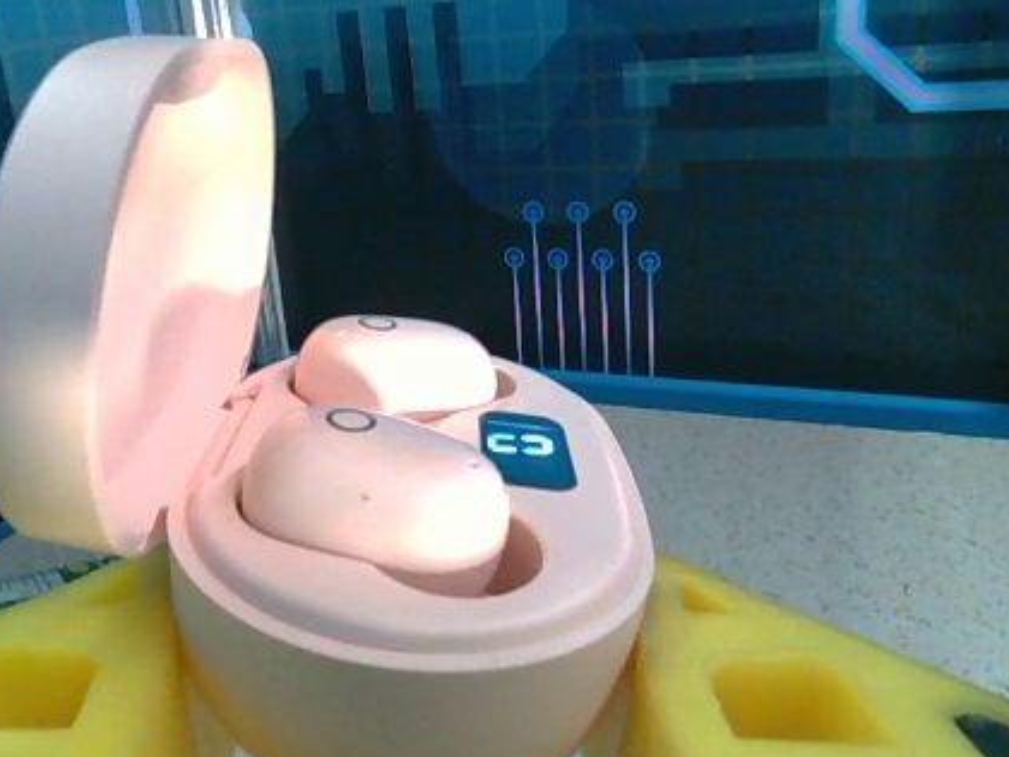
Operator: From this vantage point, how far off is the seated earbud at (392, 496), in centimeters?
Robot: ~6.8 centimeters.
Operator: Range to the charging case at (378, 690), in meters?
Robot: ~0.060 meters.
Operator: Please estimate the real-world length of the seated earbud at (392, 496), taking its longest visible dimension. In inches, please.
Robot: ~0.8 inches.
